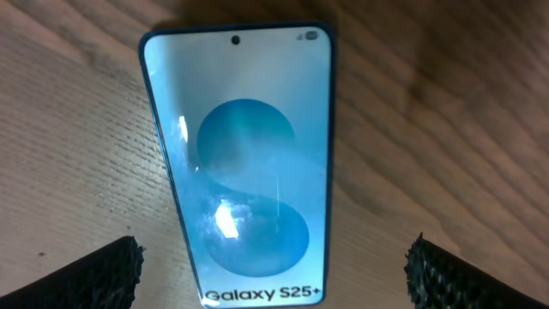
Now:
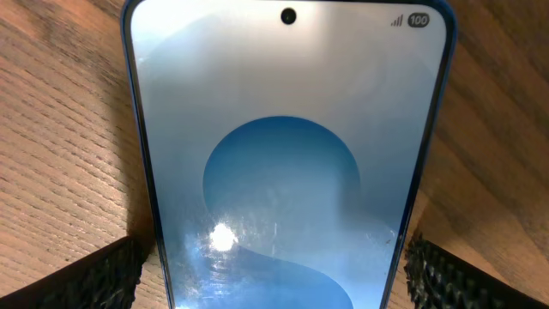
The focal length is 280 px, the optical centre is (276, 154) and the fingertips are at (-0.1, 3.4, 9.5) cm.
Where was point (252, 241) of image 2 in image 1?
[232, 182]
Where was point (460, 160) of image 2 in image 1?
[363, 118]
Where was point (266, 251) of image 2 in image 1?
[244, 190]
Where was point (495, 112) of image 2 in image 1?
[379, 84]
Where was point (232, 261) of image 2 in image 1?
[222, 198]
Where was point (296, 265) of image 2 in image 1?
[265, 198]
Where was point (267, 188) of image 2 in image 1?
[236, 144]
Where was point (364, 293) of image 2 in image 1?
[312, 211]
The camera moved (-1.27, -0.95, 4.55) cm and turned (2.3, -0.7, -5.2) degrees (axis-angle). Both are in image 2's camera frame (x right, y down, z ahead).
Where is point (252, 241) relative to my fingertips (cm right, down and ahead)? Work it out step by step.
Same point in image 1: (232, 182)
Lens distortion: small
Corrected for the turn = (232, 182) rotated by (-2.3, 0.7, 5.2) degrees = (232, 189)
Disparity in y = 189 − 241 = -52 px
Pixels from centre = 189 − 154 = 35 px
Depth = (focal length × move down − pixels from centre × move ahead) ÷ disparity = (280 × (-0.95) − 35 × 4.55) ÷ (-52) = (-266 − 159.25) ÷ (-52) = -425.25 ÷ (-52) = 8.2 cm
Right of the camera = (x − centre x) × depth ÷ focal length = (252 − 276) × 8.2 ÷ 280 = -0.7 cm
Down from the camera = (y − centre y) × depth ÷ focal length = (241 − 154) × 8.2 ÷ 280 = 2.5 cm
From the fingertips = (right, down, depth) − fingertips = (-0.7, 2.5, 8.2) − (-0.1, 3.4, 9.5) = (-0.6, -0.9, -1.3) cm
If I closed now, would that point be between the fingertips? maybe
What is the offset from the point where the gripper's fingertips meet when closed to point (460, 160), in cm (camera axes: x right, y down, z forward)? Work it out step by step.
Same point in image 1: (363, 118)
Lens distortion: small
Corrected for the turn = (363, 118) rotated by (-2.3, 0.7, 5.2) degrees = (369, 137)
Disparity in x = 369 − 460 = -91 px
Pixels from centre = 369 − 276 = 93 px
Depth = (focal length × move right − pixels from centre × move ahead) ÷ disparity = (280 × (-1.27) − 93 × 4.55) ÷ (-91) = (-355.6 − 423.15) ÷ (-91) = -778.75 ÷ (-91) = 8.6 cm
Right of the camera = (x − centre x) × depth ÷ focal length = (460 − 276) × 8.6 ÷ 280 = 5.7 cm
Down from the camera = (y − centre y) × depth ÷ focal length = (160 − 154) × 8.6 ÷ 280 = 0.2 cm
From the fingertips = (right, down, depth) − fingertips = (5.7, 0.2, 8.6) − (-0.1, 3.4, 9.5) = (5.8, -3.2, -0.9) cm
If I closed now, would that point be between the fingertips? no
